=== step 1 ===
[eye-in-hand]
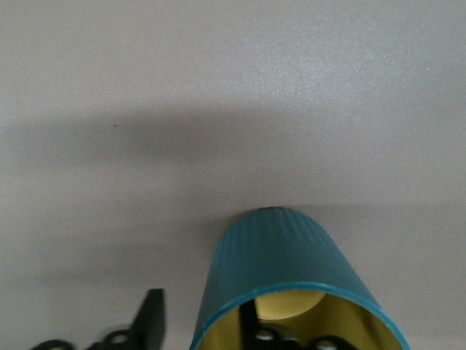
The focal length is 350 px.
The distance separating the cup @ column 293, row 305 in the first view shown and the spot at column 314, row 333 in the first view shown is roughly 2.1 centimeters.
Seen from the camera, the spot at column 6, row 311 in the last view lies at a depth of 22.4 centimeters.
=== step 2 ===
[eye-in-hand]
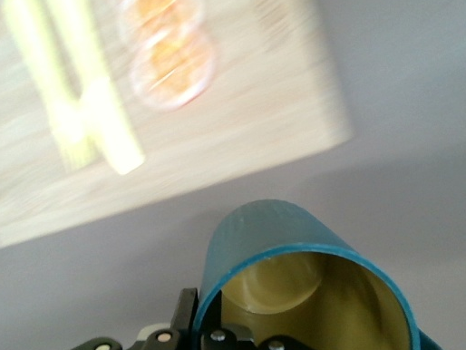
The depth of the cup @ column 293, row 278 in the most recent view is 21.1 centimeters.
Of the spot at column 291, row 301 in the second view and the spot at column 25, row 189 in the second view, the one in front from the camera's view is the spot at column 291, row 301 in the second view.
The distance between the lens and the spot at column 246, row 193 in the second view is 29.8 centimeters.
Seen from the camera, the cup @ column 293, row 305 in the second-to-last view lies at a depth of 21.3 centimeters.
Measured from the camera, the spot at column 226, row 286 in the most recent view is 20.8 centimeters away.
